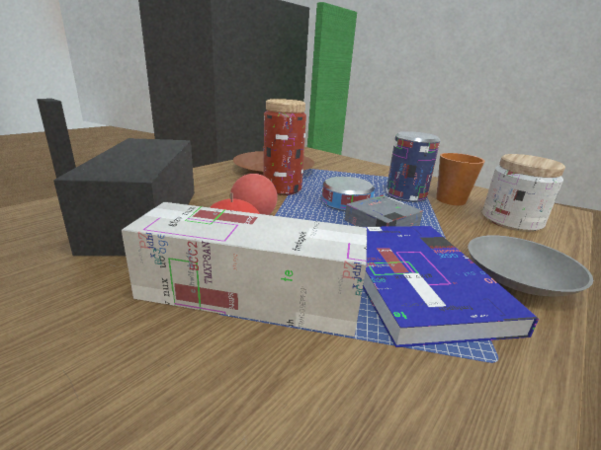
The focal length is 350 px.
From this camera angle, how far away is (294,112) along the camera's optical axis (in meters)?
0.54

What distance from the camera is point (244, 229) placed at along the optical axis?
0.31 meters

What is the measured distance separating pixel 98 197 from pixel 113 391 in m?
0.21

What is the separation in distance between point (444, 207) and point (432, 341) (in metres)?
0.35

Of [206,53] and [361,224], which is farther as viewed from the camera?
[206,53]

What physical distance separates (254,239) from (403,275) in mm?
159

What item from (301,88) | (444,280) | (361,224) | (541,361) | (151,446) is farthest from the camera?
(301,88)

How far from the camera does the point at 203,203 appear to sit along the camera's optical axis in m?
0.55

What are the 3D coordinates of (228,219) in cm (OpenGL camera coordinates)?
(-6.7, 0.5, -32.3)

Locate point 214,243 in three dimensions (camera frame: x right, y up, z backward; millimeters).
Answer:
(-70, -15, -281)

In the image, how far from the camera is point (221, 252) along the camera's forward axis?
11.14 inches

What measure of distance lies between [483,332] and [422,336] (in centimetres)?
5.7

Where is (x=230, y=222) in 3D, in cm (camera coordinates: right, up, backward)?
(-6.4, 0.2, -31.7)

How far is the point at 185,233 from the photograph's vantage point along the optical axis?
11.49 inches

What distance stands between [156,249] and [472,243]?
0.35 metres

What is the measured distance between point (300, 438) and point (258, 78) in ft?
5.67

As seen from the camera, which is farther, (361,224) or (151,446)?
(361,224)

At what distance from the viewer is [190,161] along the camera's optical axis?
54.7 cm

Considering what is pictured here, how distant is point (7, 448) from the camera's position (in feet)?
0.64

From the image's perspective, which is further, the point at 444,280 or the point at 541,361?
the point at 444,280

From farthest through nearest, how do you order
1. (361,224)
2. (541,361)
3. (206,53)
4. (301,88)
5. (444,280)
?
(301,88), (206,53), (361,224), (444,280), (541,361)

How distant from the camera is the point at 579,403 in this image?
250 millimetres

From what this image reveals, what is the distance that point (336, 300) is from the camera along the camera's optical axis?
0.28 metres
